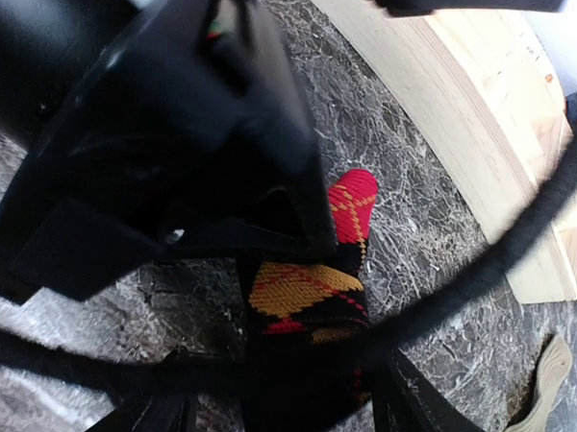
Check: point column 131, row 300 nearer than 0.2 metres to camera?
Yes.

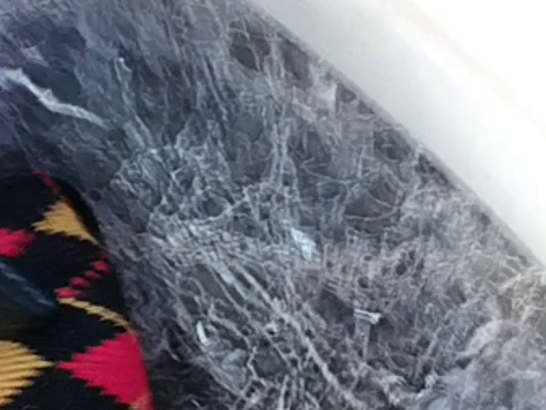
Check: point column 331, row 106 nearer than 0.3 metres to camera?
Yes.

